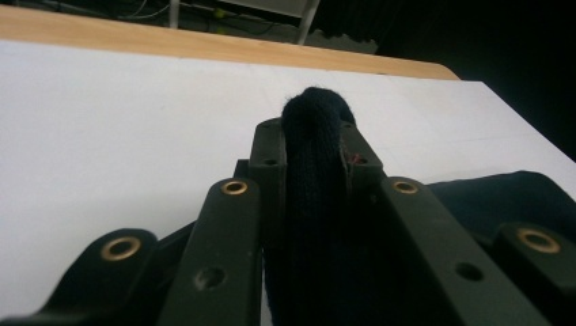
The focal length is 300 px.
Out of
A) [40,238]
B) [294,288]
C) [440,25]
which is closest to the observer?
[294,288]

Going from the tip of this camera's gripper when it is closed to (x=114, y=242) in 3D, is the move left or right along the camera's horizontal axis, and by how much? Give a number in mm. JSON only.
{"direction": "left", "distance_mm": 42}

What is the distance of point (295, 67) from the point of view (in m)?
0.433

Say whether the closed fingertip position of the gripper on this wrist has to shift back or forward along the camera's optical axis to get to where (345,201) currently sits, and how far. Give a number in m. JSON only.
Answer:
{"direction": "back", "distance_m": 0.022}

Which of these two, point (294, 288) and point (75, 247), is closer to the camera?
point (294, 288)

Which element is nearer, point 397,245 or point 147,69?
point 397,245

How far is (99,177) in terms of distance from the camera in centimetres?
19.9

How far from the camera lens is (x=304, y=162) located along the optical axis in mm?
93

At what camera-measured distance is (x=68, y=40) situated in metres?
0.307

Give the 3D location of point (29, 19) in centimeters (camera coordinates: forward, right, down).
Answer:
(31.0, -27.4, -15.2)

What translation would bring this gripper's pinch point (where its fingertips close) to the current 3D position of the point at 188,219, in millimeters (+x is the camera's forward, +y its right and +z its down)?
(94, -73, 43)

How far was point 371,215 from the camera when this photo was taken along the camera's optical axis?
8.2 centimetres

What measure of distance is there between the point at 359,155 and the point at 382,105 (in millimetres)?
348

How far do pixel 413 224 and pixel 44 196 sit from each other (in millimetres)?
211

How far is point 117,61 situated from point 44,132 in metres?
0.108

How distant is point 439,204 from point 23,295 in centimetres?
19.2

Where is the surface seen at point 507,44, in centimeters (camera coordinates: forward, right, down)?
(88.0, 66.0, -35.9)

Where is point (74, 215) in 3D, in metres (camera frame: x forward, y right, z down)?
(0.178, -0.130, 0.032)

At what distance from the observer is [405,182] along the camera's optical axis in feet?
0.262

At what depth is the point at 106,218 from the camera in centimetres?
18.4

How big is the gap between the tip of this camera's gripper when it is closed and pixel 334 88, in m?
0.305

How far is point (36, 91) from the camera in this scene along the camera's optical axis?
227mm

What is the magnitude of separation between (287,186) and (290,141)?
17 millimetres

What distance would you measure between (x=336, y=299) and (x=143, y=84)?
266mm

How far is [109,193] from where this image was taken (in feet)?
0.637

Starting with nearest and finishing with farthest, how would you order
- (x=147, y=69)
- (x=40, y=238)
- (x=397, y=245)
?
(x=397, y=245) < (x=40, y=238) < (x=147, y=69)

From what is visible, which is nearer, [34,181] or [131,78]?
[34,181]
